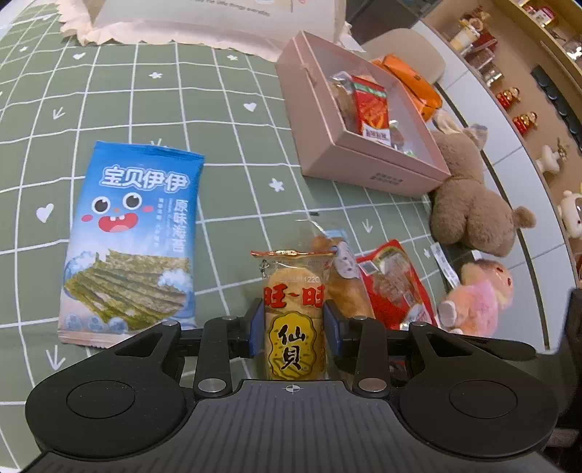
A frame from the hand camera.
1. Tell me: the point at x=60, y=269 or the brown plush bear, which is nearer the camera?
The point at x=60, y=269.
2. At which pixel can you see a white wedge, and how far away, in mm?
I can't tell, because I don't see any white wedge.
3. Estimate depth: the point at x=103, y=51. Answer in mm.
196 millimetres.
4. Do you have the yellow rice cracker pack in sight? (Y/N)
Y.
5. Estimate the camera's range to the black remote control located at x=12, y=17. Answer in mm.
I don't see the black remote control anywhere in the frame.
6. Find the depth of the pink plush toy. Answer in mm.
282 millimetres.
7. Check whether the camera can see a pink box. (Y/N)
Y.
